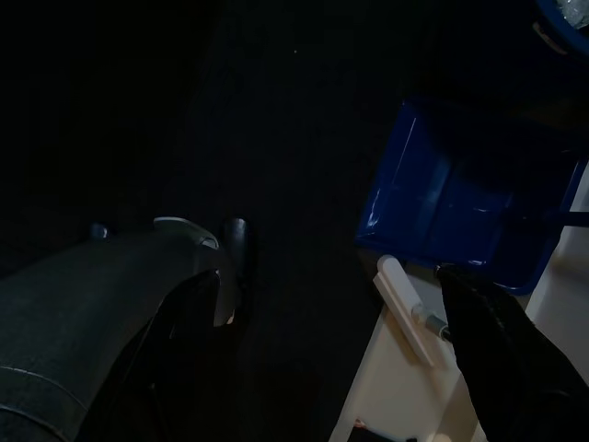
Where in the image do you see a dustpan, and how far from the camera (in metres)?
(456,207), 0.569 metres

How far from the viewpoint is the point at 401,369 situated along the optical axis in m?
0.567

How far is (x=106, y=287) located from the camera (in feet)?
0.528

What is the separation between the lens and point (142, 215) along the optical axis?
644 mm

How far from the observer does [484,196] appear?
560 millimetres

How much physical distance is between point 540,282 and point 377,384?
0.277 metres

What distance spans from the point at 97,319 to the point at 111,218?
21.85 inches

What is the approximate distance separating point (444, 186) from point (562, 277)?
195 mm

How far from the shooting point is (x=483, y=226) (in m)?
0.558

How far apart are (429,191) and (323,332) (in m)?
0.289

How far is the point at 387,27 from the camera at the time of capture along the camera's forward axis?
61.6cm

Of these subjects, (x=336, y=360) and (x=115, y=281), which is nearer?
(x=115, y=281)

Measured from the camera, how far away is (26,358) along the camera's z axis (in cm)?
12.3

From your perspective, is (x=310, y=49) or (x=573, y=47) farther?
(x=310, y=49)

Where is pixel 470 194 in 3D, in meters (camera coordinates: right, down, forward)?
(0.267, -0.034, 0.565)

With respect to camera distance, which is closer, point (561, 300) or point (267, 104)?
point (561, 300)

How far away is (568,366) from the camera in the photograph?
0.227ft

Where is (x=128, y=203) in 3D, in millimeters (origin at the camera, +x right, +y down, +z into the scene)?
(-286, -25, 643)
